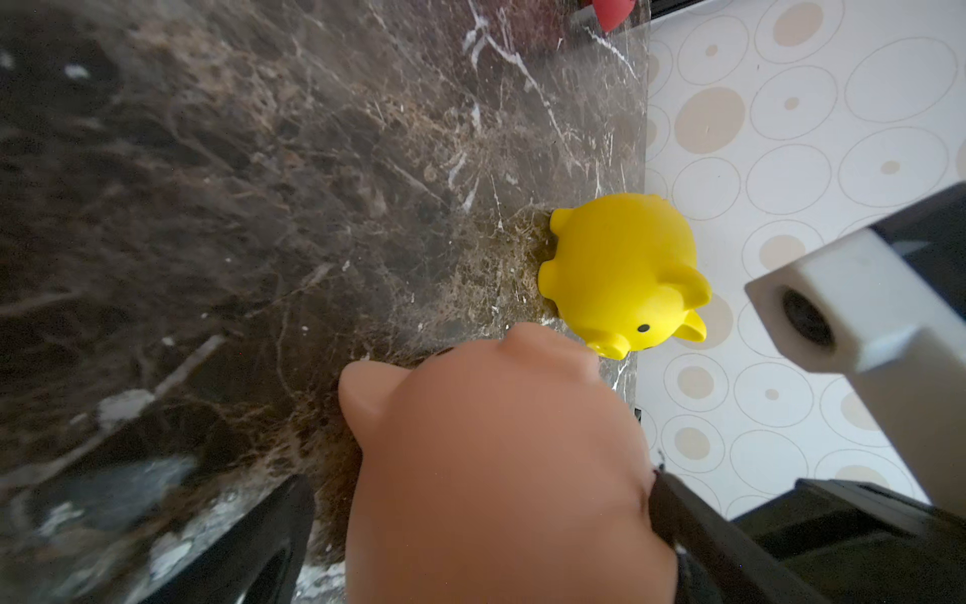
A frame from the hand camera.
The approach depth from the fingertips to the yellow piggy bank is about 14.2 cm.
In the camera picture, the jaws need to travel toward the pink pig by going up.
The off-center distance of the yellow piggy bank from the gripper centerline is 9.4 cm right.
